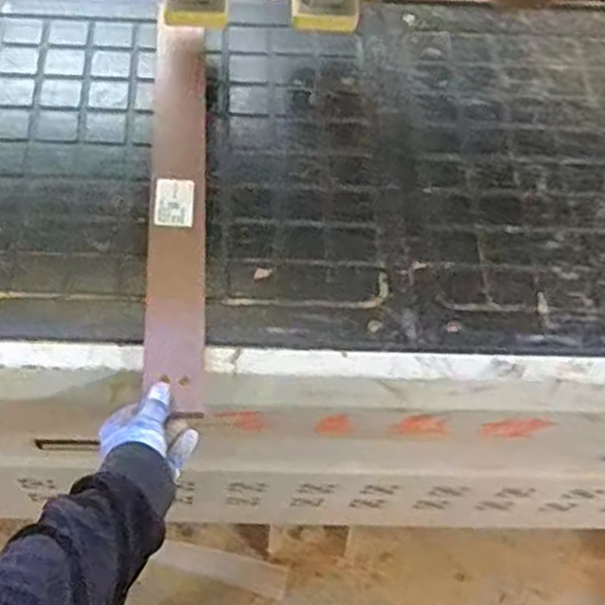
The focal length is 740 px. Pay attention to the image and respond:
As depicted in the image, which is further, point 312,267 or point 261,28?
point 261,28

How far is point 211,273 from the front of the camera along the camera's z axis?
0.80 metres

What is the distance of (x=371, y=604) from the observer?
1429 mm

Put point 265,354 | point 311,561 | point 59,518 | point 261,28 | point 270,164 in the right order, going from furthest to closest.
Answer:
point 311,561 > point 261,28 > point 270,164 > point 265,354 > point 59,518

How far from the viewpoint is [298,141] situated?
913 millimetres

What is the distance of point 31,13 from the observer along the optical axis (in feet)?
3.22

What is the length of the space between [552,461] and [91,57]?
0.80 metres

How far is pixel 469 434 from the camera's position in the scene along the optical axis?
902mm

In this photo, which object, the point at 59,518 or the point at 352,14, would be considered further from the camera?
the point at 352,14

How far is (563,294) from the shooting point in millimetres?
859

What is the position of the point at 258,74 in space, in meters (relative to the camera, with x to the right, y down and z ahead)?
(-0.060, -0.289, 0.972)

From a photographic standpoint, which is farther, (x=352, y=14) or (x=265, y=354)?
(x=352, y=14)

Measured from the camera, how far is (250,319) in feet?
2.57

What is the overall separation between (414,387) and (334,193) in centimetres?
24.2

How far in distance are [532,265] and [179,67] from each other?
486 millimetres

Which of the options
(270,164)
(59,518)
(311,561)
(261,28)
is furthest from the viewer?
(311,561)

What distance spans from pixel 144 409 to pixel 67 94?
45.7 cm

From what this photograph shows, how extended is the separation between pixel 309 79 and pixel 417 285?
323 millimetres

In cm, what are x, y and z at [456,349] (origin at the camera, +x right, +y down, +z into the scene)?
(15.9, 5.1, 81.1)

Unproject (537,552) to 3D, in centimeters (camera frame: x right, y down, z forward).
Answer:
(46.0, 50.1, 151.8)

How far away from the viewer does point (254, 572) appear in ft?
4.63

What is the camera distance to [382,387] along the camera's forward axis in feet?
2.61

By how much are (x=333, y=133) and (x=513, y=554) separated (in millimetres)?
992
